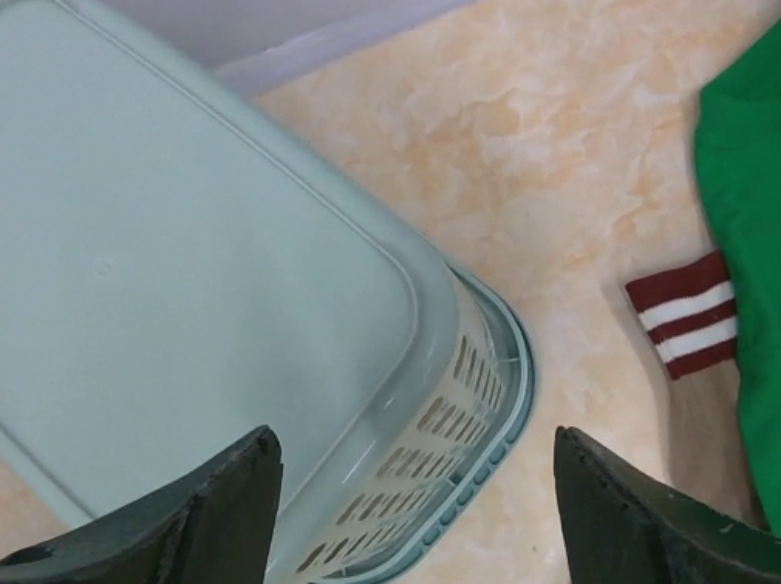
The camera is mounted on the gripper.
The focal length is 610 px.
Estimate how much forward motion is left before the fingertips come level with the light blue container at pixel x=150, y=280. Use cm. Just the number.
7.7
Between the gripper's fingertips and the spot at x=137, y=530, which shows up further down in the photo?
the spot at x=137, y=530
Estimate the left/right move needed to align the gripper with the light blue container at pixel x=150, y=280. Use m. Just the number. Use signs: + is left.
0.094
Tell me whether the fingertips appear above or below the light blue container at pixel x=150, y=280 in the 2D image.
below
